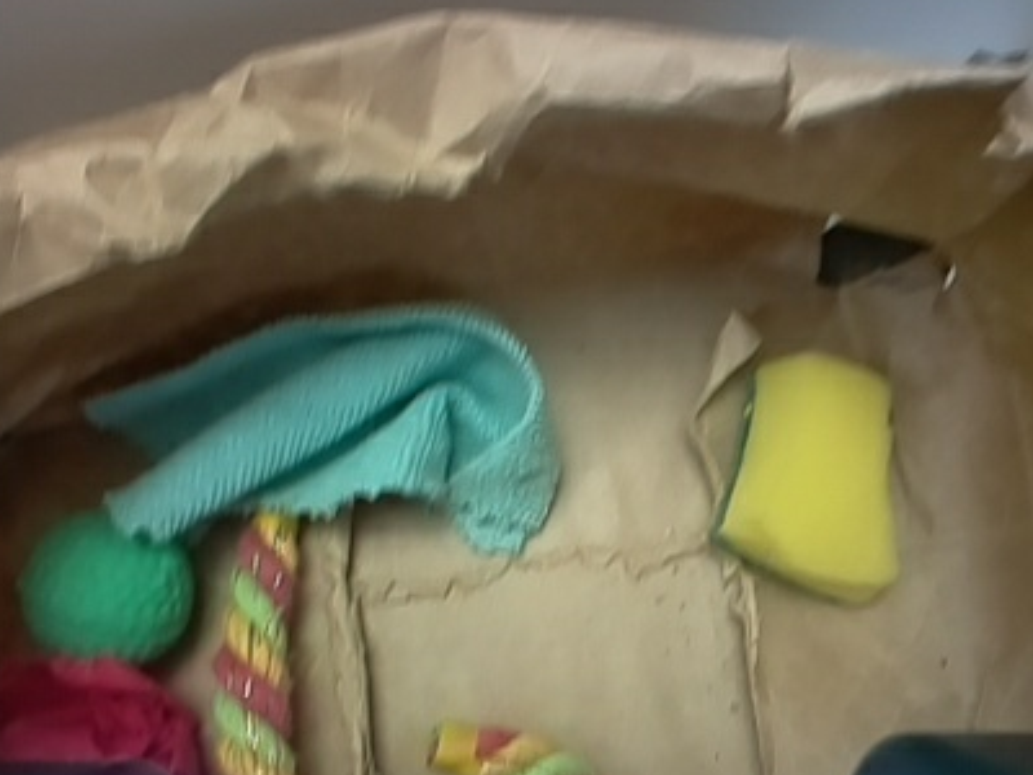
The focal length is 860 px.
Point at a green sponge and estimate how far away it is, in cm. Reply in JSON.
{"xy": [817, 474], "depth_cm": 21.1}
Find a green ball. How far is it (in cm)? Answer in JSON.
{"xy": [109, 590], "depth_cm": 20.0}
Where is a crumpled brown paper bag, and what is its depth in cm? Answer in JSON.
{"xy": [491, 102], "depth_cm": 14.3}
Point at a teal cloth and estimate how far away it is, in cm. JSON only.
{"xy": [362, 424], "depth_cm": 21.9}
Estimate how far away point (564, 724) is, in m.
0.234
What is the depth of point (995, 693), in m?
0.226
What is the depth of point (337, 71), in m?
0.141
